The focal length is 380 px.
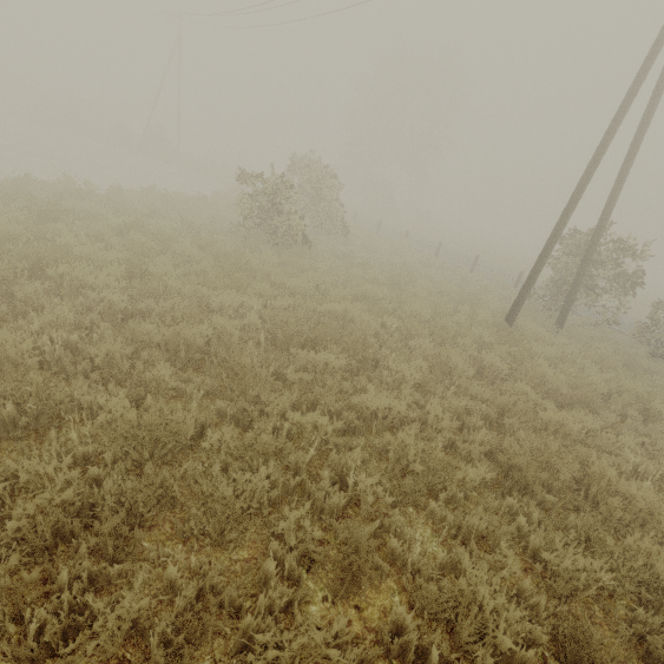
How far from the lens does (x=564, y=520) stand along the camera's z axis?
14.2 feet

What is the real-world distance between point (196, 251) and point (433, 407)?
7235 millimetres

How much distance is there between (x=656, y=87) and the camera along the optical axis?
32.1 feet

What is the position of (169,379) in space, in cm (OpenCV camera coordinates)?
(-208, 61, 489)

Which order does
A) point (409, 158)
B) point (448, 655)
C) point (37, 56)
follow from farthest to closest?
point (37, 56), point (409, 158), point (448, 655)

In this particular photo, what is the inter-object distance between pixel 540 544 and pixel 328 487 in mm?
2293

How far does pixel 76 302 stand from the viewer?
563 cm

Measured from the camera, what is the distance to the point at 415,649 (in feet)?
8.81

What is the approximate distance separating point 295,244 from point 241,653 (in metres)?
11.7

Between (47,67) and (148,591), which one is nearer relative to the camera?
(148,591)

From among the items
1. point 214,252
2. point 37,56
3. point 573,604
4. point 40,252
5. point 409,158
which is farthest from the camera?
point 37,56

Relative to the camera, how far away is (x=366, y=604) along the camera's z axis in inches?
119

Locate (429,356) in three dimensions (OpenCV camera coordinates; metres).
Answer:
(1.86, 0.48, 7.08)

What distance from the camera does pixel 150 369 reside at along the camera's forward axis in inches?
186

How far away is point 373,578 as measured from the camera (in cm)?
272

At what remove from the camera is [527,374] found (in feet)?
23.7

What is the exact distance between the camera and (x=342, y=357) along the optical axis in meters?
5.84

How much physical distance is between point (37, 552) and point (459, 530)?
3.66m

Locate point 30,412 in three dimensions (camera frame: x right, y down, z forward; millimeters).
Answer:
(-2921, 784, 3720)

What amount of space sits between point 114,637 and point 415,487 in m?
2.80

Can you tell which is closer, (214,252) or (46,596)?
(46,596)

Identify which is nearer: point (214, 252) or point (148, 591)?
point (148, 591)
